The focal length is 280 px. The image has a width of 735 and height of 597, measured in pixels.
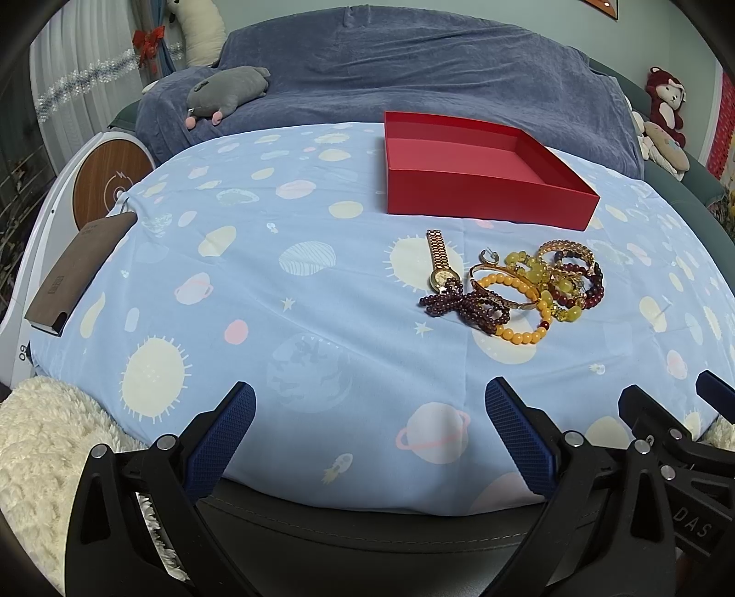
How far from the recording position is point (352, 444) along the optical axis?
134mm

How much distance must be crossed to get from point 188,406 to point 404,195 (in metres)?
0.243

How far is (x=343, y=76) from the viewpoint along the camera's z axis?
1.002m

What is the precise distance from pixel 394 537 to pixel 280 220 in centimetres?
27.4

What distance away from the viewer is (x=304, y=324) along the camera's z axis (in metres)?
0.185

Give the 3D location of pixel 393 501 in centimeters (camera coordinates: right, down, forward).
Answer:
(1.3, 10.0, 11.4)

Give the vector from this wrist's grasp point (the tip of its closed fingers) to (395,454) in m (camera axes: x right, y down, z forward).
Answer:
(0.014, 0.046, -0.001)

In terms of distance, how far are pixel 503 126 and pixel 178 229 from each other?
50.7 centimetres

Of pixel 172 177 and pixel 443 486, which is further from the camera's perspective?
pixel 172 177

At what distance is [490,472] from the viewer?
118 mm

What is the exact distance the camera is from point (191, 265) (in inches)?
8.91

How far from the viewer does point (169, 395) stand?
0.480 ft

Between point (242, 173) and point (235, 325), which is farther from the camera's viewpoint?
point (242, 173)

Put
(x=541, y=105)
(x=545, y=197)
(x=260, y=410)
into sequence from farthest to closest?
(x=541, y=105) → (x=545, y=197) → (x=260, y=410)

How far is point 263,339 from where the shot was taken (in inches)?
6.97

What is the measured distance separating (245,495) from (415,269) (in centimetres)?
19.4

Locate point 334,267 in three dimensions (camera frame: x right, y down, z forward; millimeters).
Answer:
(-26, -24, 219)

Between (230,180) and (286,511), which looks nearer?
(286,511)

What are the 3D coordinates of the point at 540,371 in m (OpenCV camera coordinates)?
(0.112, 0.048, 0.156)

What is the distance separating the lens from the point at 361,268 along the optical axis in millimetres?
218

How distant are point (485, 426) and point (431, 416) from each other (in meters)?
0.032

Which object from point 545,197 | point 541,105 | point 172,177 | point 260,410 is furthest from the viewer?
point 541,105

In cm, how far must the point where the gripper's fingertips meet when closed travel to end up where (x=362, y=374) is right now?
3.2

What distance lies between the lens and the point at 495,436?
0.434 feet

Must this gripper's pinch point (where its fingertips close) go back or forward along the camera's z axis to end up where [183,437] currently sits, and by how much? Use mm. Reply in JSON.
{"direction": "back", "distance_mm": 65}

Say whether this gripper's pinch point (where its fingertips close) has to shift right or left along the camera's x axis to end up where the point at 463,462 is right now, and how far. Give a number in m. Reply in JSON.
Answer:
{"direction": "right", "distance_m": 0.050}

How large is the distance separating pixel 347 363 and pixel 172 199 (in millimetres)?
365
